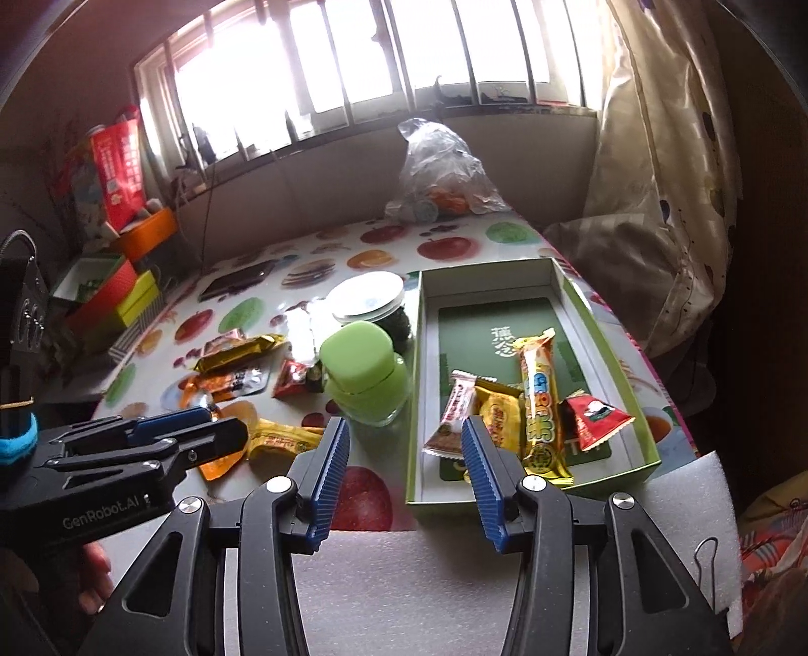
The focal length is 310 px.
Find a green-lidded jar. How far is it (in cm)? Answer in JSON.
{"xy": [368, 379], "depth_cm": 19.7}
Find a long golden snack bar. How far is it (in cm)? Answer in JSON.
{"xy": [543, 458], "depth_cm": 16.0}
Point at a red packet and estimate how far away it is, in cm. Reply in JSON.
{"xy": [593, 420], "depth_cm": 16.1}
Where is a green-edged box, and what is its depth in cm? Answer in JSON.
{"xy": [472, 308], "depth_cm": 31.3}
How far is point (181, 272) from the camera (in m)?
0.690
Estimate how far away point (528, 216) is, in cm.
65.1
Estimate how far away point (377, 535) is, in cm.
16.1
